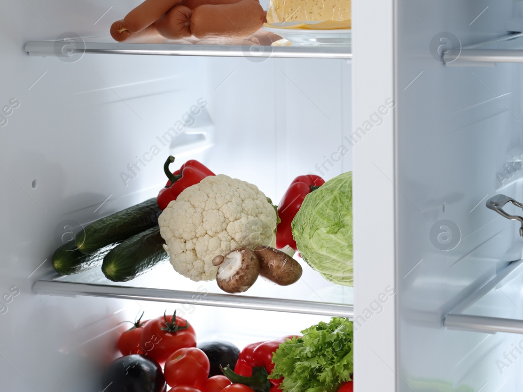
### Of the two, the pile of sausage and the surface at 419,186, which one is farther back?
pile of sausage

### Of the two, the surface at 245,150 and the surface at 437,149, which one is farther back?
surface at 245,150

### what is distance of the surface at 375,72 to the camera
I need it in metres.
1.13

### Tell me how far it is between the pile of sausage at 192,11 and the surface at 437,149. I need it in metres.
0.39

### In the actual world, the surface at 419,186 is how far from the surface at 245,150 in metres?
0.60

